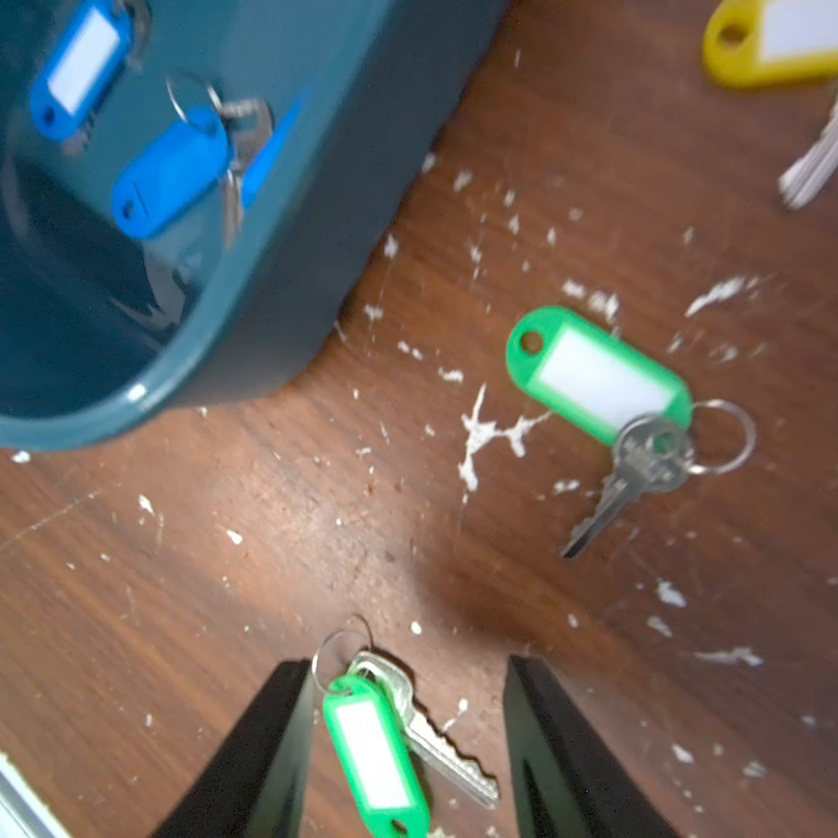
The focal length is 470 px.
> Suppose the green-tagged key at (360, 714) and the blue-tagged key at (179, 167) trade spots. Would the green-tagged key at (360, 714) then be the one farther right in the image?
no
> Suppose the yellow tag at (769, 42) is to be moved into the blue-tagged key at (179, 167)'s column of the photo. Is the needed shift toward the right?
no
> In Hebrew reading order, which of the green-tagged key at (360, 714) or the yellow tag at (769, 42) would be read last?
the green-tagged key
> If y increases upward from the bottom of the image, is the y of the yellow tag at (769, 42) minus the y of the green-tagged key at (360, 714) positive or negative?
positive
